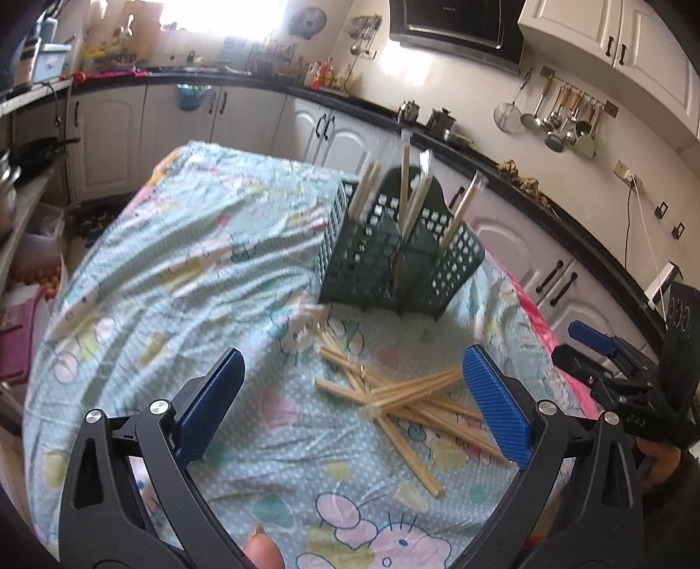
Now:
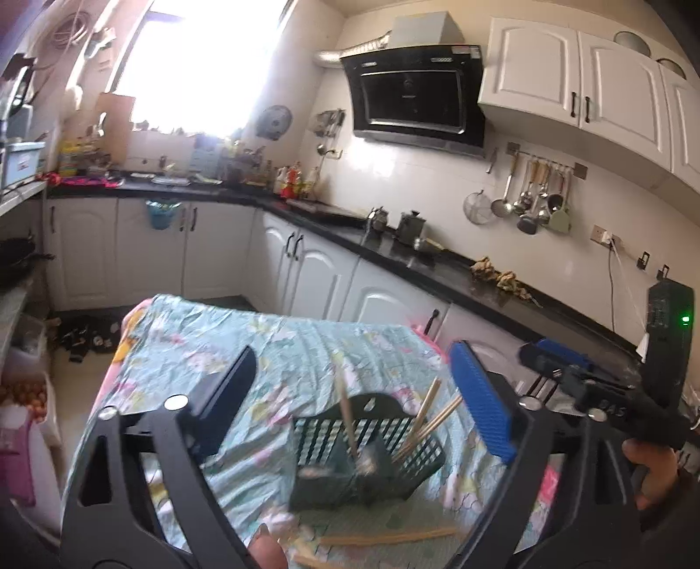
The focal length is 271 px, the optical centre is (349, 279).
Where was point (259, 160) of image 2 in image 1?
[291, 56]
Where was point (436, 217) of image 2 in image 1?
[466, 119]
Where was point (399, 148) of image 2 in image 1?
[435, 54]
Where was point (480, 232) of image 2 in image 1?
[507, 139]
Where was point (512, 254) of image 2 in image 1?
[536, 165]
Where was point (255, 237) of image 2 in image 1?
[284, 119]
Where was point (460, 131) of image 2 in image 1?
[498, 47]
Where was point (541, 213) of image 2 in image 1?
[569, 135]
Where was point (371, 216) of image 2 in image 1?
[402, 107]
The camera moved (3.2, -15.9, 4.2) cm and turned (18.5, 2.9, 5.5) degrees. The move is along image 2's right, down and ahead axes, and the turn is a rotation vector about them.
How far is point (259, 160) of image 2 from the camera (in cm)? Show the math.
Match in image 1: (291, 56)
Lens distortion: too large to triangulate
Depth: about 179.4 cm
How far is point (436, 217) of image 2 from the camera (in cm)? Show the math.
Match in image 1: (466, 119)
Lens distortion: too large to triangulate
Depth: about 135.0 cm
